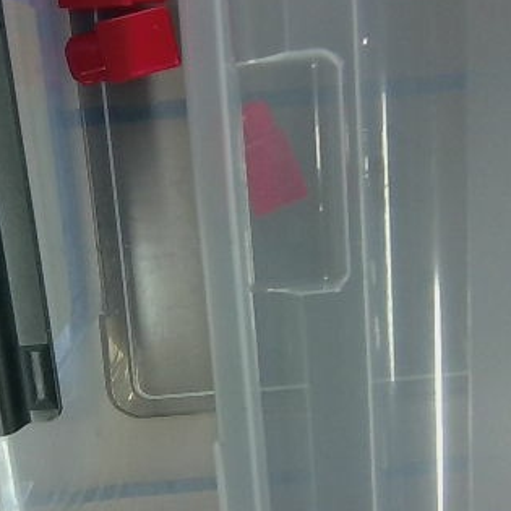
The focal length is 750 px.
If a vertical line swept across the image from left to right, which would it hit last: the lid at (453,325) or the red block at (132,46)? The lid
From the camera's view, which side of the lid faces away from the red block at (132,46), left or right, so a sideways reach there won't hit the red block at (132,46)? Right
